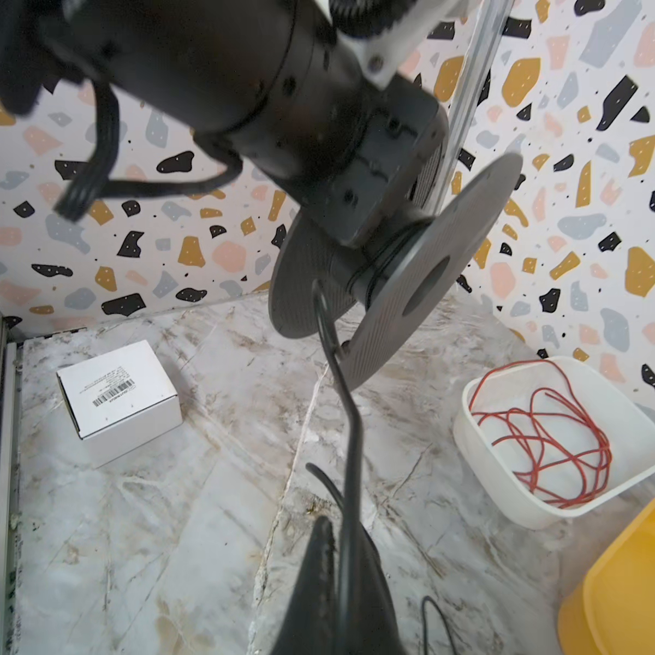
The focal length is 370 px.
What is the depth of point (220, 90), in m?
0.097
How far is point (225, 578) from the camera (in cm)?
32.2
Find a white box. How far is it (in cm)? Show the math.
Position in the image: (117, 389)
Edges: (98, 356), (142, 443)
Size in the image = sqrt((142 - 98)^2 + (443 - 356)^2) = 97 px
Actual size: about 10.2 cm
Distance from the camera = focal length * actual size / size in the image = 370 * 10.2 / 97 = 38.9 cm
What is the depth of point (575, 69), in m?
0.510
